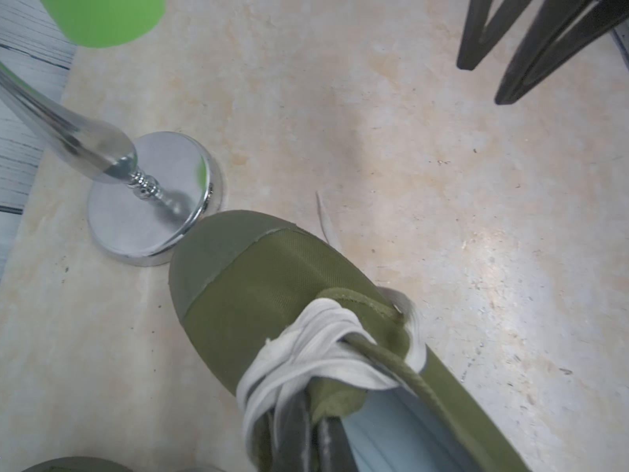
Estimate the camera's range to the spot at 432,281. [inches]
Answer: 9.1in
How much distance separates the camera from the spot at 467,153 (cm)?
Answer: 26.9cm
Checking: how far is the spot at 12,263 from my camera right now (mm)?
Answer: 277mm
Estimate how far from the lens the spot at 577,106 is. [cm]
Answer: 27.6cm
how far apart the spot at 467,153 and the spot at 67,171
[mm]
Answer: 453mm
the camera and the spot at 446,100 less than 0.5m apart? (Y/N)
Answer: Y
